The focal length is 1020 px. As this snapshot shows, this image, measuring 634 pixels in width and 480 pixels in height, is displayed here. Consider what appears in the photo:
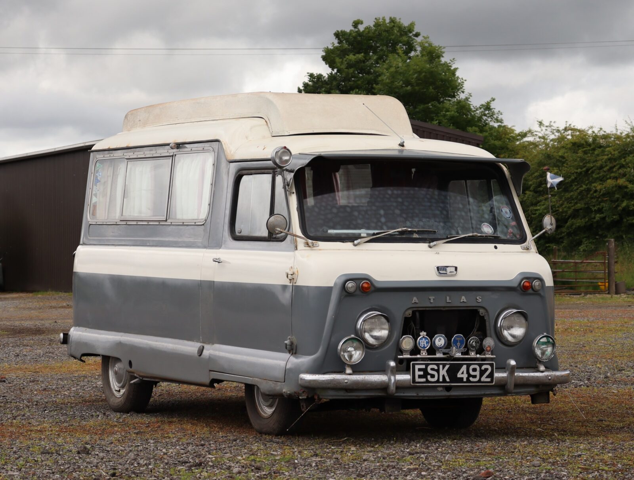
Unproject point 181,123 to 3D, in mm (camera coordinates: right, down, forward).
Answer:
(-1347, -1155, 10102)

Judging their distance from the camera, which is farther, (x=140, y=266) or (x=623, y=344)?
(x=623, y=344)

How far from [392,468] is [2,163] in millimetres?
35784

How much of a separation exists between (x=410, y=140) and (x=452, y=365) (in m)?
2.15

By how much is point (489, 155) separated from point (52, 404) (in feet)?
17.0

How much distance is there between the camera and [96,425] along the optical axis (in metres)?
9.02

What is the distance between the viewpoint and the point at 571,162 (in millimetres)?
39969

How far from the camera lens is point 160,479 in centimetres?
644

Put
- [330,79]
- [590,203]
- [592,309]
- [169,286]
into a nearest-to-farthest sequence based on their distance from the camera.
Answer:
1. [169,286]
2. [592,309]
3. [590,203]
4. [330,79]

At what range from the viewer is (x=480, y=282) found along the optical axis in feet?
25.4

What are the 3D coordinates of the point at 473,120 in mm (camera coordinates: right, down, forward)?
(7681, -5871, 50000)

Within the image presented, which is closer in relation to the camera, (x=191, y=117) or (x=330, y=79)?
(x=191, y=117)

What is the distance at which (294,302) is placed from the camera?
7605mm

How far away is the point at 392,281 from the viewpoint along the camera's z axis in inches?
295

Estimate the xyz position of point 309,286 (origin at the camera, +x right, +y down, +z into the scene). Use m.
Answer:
(-0.06, 0.34, 7.48)

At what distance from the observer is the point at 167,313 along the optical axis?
916cm

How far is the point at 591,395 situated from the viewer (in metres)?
10.9

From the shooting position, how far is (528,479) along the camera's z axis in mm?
6254

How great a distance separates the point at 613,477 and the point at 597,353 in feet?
31.2

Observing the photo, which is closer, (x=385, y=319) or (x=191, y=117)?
(x=385, y=319)

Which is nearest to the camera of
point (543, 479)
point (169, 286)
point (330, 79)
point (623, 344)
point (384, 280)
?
point (543, 479)

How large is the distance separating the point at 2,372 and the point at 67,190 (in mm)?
22619

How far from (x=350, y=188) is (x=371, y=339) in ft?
4.08
